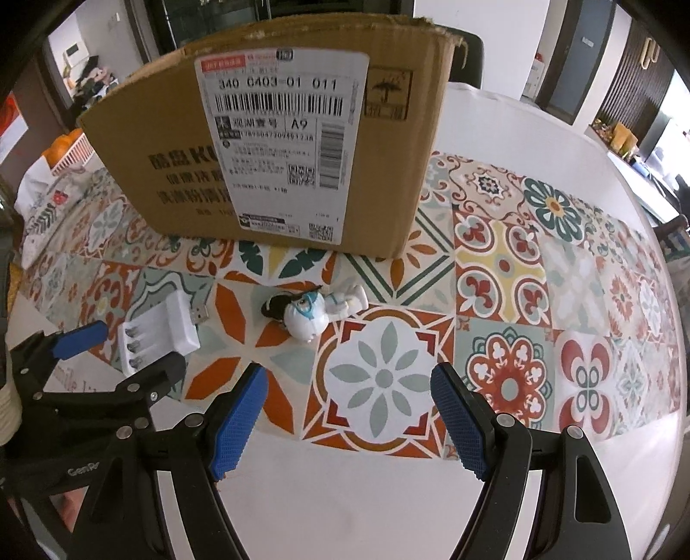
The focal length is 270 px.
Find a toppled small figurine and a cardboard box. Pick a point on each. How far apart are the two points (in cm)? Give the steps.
Toppled small figurine: pixel (305, 313), depth ≈ 15.1 cm
Cardboard box: pixel (149, 131), depth ≈ 9.7 cm
Offset in the image plane ≈ 13.8 cm
Depth offset = 15.1 − 9.7 = 5.4 cm
Straight-line distance = √(offset in the image plane² + depth offset²) = √(13.8² + 5.4²) = 14.8 cm
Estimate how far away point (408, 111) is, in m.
0.087
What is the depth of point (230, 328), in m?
0.177
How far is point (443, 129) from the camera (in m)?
0.278
